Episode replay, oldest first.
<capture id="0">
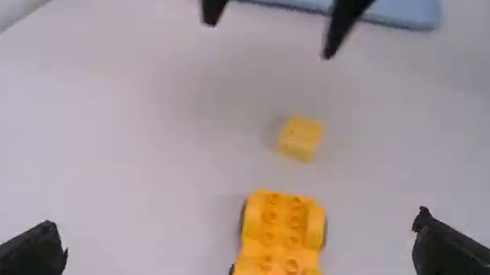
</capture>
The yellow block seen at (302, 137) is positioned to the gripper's right.
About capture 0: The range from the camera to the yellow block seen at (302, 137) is 12.5 in.
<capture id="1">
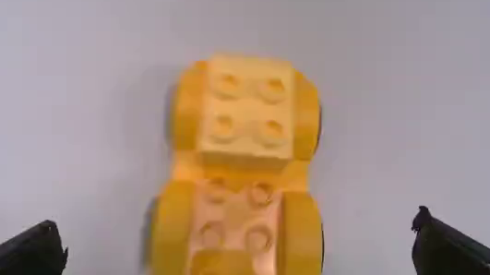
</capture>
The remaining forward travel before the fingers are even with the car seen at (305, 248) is 0.7 in.
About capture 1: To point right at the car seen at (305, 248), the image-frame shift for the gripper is down.
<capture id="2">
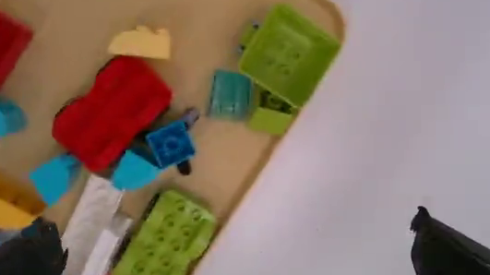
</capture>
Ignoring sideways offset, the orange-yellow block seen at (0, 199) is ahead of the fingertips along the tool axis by 6.0 in.
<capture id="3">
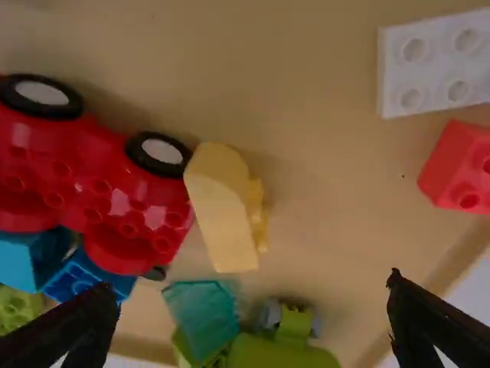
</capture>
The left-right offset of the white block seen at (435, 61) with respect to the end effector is 2.6 in to the right.
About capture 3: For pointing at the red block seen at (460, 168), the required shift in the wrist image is up.
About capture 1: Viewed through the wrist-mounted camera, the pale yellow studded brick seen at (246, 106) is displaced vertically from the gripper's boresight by 0.6 in up.
